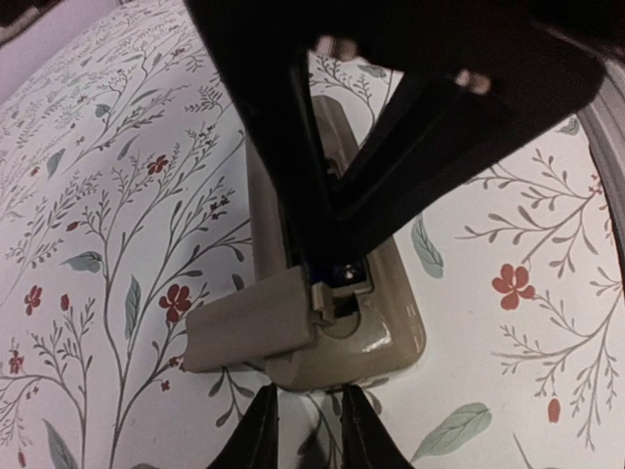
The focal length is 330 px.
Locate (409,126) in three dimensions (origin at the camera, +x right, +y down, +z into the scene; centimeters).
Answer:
(2.2, -2.3, 6.8)

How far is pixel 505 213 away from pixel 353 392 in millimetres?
98

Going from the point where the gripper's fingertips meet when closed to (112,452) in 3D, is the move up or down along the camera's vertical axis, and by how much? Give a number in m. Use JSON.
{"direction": "down", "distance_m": 0.032}

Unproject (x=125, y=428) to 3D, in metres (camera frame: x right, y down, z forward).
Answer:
(-0.069, 0.074, 0.097)

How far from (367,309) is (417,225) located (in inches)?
2.12

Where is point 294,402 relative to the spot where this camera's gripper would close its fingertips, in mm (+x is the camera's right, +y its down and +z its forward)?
(-5, 4, 5)

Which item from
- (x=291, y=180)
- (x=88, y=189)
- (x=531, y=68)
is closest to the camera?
(x=531, y=68)

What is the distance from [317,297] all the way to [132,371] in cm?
8.3

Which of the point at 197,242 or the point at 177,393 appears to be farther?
the point at 197,242

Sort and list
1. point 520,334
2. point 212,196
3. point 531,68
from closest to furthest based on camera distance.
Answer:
point 531,68, point 520,334, point 212,196

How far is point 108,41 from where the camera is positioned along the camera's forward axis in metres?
0.356

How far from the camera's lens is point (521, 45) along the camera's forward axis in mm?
35

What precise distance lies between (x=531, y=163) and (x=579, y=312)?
0.077 metres

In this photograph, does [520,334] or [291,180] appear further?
[520,334]

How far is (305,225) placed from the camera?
83 millimetres

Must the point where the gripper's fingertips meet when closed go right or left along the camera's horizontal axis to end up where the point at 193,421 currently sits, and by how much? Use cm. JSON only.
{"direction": "left", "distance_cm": 4.0}

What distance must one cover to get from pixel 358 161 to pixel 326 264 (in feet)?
0.099

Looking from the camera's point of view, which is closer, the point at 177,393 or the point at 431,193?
the point at 431,193

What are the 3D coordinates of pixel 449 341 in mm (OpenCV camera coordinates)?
(47, 38, 102)

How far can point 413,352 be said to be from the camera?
0.283ft

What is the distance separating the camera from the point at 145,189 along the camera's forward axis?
164mm

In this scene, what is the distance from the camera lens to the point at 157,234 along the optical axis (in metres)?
0.145

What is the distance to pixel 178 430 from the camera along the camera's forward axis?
0.314ft

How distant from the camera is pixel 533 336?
0.097 meters

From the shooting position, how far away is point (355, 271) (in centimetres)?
9.5

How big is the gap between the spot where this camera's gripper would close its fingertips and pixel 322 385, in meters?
0.011

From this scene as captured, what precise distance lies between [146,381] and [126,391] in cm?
1.1
